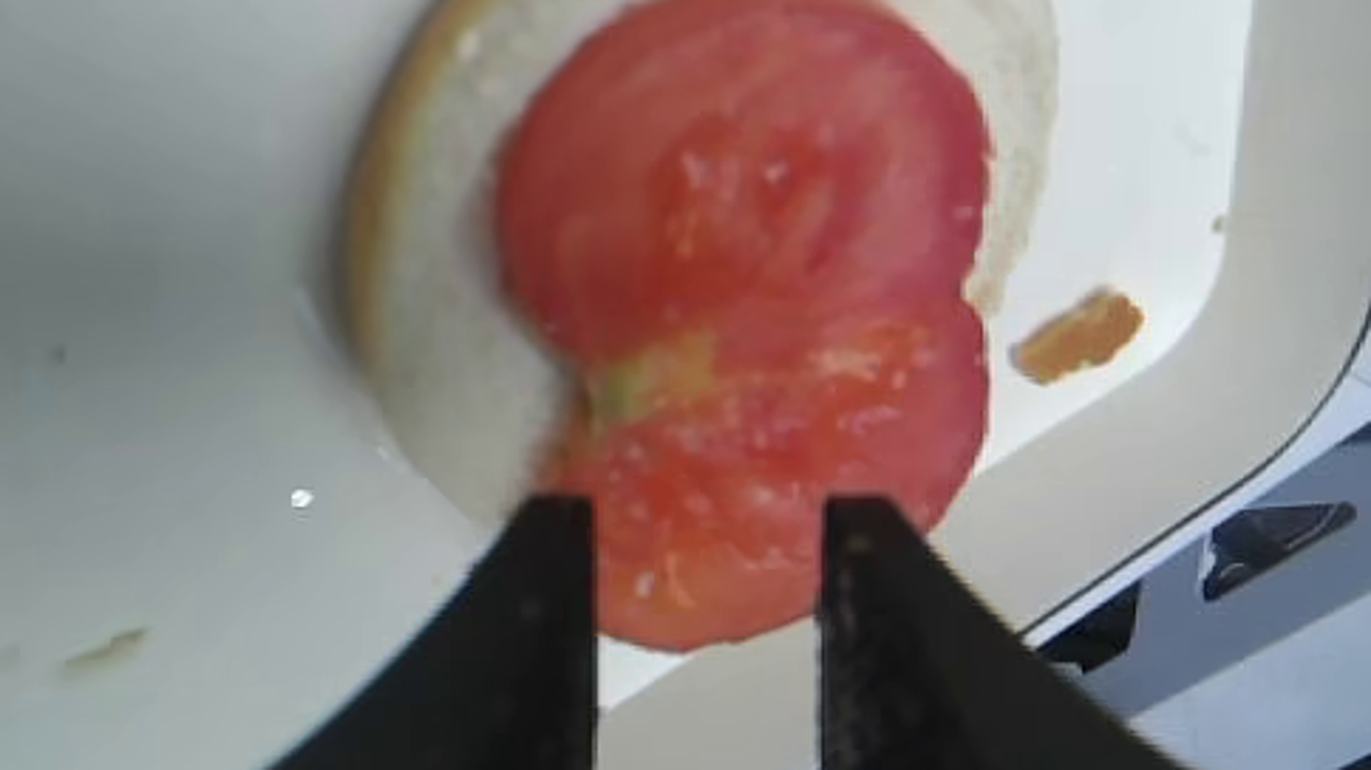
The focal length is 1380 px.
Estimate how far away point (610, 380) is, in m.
0.16
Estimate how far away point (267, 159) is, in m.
0.14
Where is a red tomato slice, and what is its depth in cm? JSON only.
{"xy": [760, 142], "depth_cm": 14.4}
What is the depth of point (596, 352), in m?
0.15
